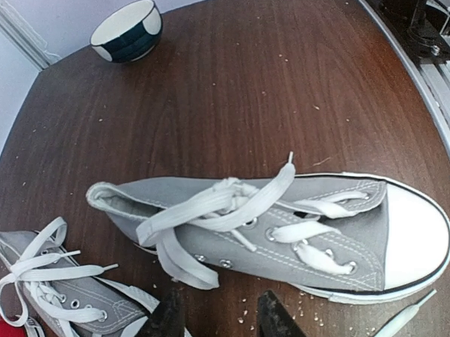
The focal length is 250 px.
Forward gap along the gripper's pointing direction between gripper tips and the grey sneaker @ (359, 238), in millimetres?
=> roughly 34 mm
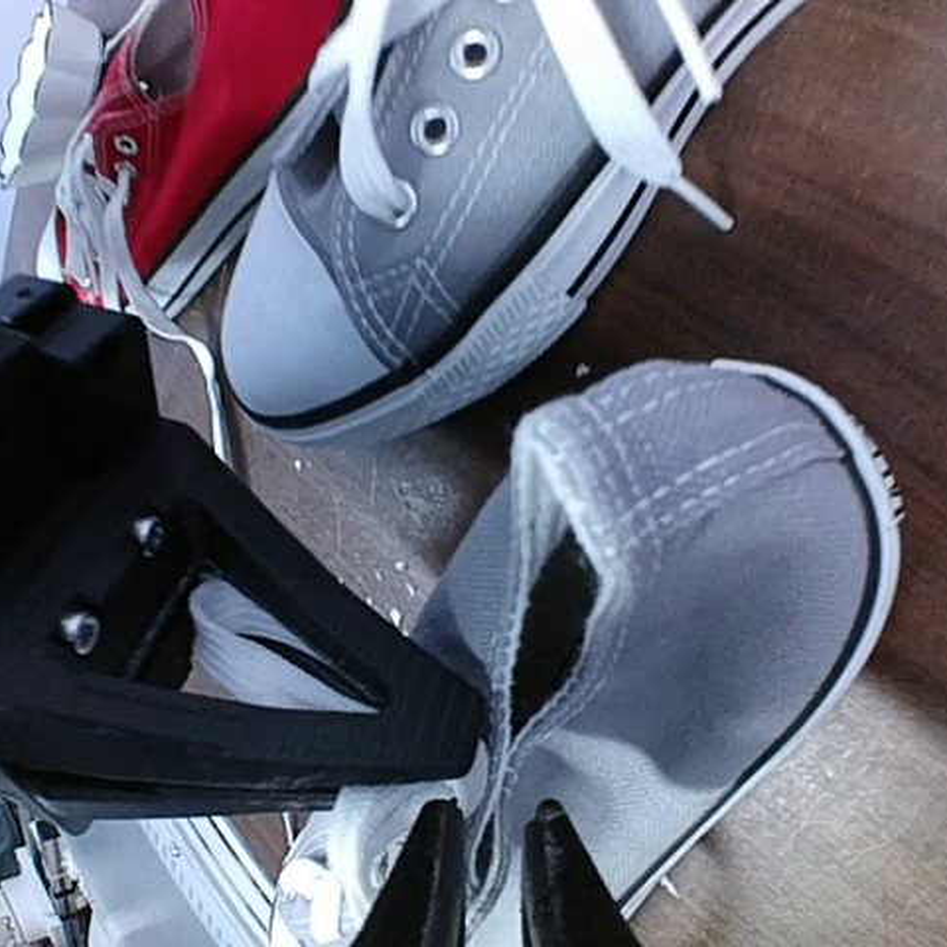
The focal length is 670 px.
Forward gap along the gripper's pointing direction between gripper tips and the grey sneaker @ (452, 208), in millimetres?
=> roughly 60 mm
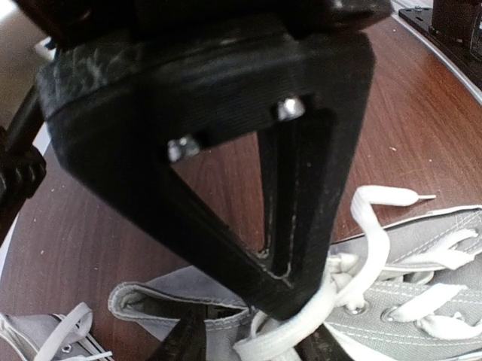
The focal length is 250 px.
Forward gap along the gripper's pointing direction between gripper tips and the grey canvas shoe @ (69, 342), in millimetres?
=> roughly 9 mm
